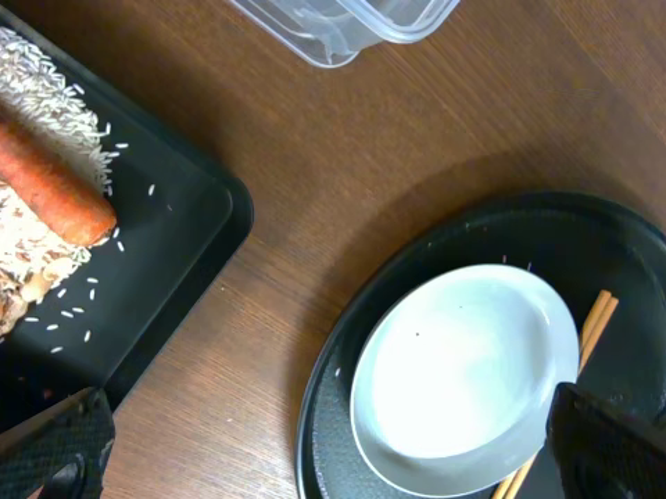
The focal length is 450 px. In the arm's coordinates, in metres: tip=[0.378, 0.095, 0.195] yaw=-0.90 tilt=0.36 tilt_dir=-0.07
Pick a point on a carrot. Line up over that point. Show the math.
Carrot: at (72, 208)
Going straight down, the gripper lands at: (254, 243)
Offset right in the image ≈ -0.093 m
Offset up in the image ≈ 0.028 m
Image right, in the arm's axes = (cos(yaw), sin(yaw)) = (cos(-0.90), sin(-0.90)) = (0.622, -0.783)
Image up, in the arm's axes = (-sin(yaw), cos(yaw)) = (0.783, 0.622)
Move = offset right * image right + offset up * image up = -0.093 * (0.622, -0.783) + 0.028 * (0.783, 0.622) = (-0.036, 0.090) m
New position = tip + move = (0.378, 0.095) + (-0.036, 0.090) = (0.342, 0.185) m
Distance to move = sqrt((-0.036)^2 + 0.090^2) = 0.097 m
Lined up already (within 0.02 m)? 0.097 >= 0.02, so no
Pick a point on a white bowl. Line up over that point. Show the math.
White bowl: at (469, 354)
Going straight down, the gripper lands at: (254, 243)
Offset right in the image ≈ 0.161 m
Offset up in the image ≈ -0.092 m
Image right, in the arm's axes = (cos(yaw), sin(yaw)) = (cos(-0.90), sin(-0.90)) = (0.622, -0.783)
Image up, in the arm's axes = (-sin(yaw), cos(yaw)) = (0.783, 0.622)
Move = offset right * image right + offset up * image up = 0.161 * (0.622, -0.783) + (-0.092) * (0.783, 0.622) = (0.028, -0.183) m
New position = tip + move = (0.378, 0.095) + (0.028, -0.183) = (0.406, -0.088) m
Distance to move = sqrt(0.028^2 + (-0.183)^2) = 0.185 m
Lined up already (within 0.02 m)? 0.185 >= 0.02, so no
